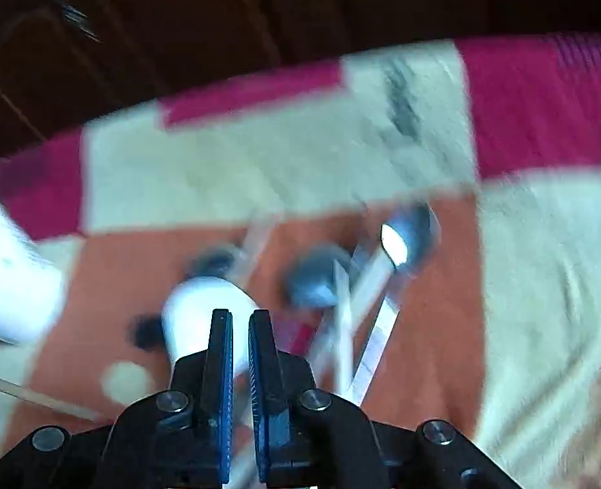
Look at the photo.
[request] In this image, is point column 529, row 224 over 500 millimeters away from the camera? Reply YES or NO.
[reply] NO.
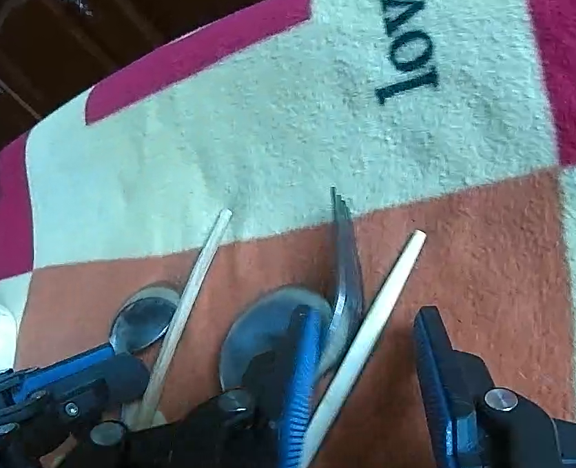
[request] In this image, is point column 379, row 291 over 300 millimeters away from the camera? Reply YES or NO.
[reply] NO.
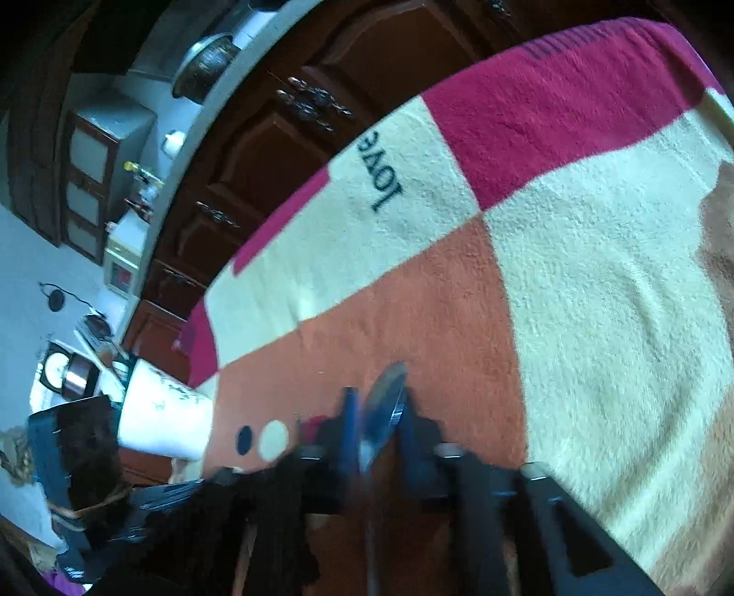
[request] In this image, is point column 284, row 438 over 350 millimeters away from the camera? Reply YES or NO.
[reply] NO.
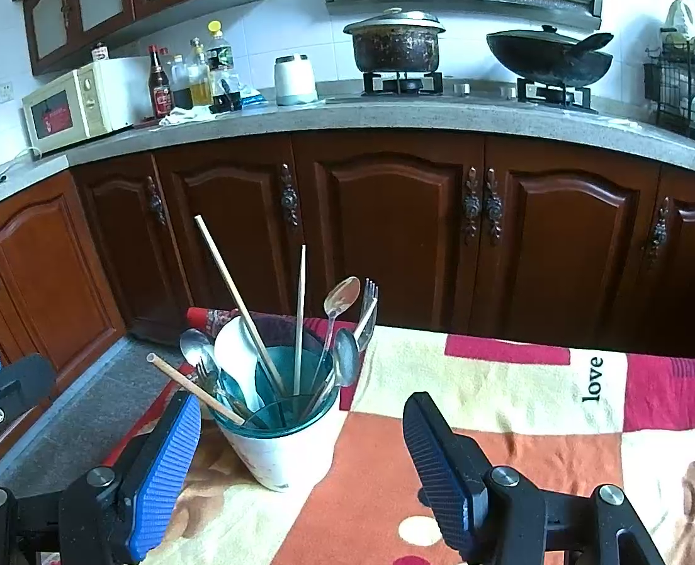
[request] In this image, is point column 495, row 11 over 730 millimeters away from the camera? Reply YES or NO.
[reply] YES.
